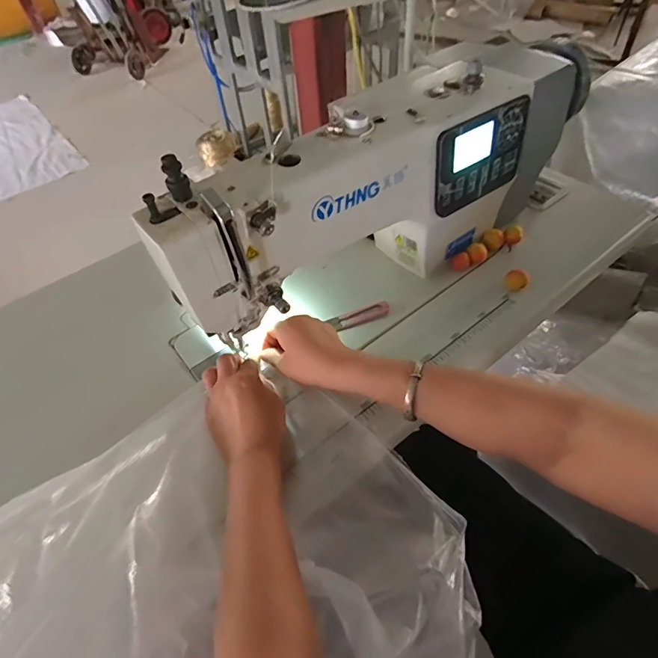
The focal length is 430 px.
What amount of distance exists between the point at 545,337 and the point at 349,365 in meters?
0.77

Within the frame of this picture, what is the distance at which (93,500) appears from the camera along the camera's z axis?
373 millimetres

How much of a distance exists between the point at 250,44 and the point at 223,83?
281 millimetres

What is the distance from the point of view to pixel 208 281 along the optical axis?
389 mm

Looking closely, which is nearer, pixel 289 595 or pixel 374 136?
pixel 289 595

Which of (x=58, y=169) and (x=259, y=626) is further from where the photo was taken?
(x=58, y=169)

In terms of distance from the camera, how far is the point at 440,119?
17.79 inches

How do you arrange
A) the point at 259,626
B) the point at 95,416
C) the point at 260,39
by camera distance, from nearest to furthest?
the point at 259,626 → the point at 95,416 → the point at 260,39

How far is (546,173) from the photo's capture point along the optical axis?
715 mm

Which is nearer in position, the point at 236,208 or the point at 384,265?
the point at 236,208

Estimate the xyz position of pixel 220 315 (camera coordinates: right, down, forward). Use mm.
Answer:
(-107, -13, 425)

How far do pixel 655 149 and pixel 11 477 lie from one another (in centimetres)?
175.1

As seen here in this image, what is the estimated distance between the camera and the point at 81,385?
0.58 m

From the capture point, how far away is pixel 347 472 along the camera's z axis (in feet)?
1.44

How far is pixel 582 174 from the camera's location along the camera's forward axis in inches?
56.92

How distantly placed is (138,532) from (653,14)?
288.9 centimetres

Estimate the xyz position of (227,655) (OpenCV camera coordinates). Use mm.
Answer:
(-64, 205, 269)

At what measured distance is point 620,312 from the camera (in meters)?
1.08

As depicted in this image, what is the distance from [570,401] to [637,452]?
65mm

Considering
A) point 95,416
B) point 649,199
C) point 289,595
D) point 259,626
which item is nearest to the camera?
point 259,626

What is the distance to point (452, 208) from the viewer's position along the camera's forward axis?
51.6 cm

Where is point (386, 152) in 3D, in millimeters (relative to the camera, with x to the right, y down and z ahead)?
(59, -181, 439)

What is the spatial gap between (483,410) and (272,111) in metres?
1.83
